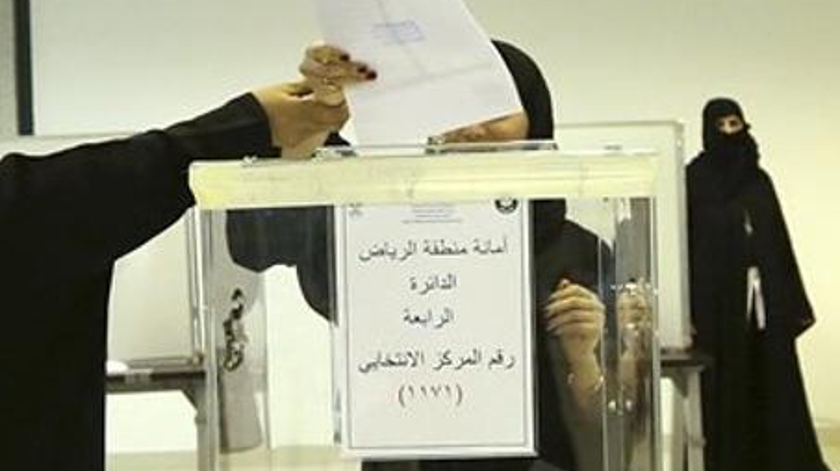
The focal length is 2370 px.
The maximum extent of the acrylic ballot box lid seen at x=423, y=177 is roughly 0.53 metres.
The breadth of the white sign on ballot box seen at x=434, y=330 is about 0.22 metres.
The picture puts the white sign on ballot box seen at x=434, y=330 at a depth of 2.70 metres.
